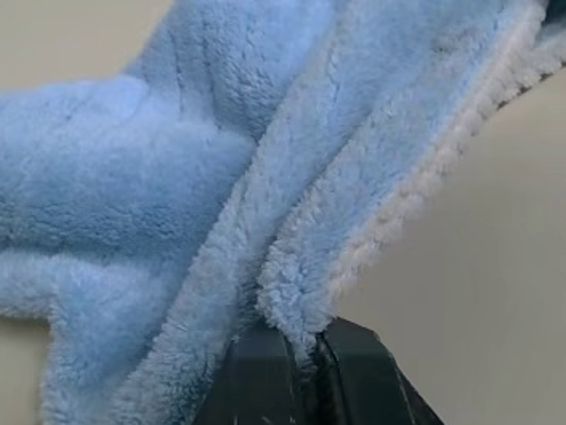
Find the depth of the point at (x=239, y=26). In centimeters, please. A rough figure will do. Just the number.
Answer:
15
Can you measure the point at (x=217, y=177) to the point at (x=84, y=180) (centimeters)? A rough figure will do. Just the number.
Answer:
3
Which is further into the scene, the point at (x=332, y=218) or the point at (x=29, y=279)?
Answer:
point at (x=29, y=279)
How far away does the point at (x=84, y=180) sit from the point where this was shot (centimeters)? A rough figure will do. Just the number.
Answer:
13
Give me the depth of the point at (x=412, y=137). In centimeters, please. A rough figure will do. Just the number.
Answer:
12
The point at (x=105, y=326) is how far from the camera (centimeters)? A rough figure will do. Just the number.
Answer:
12
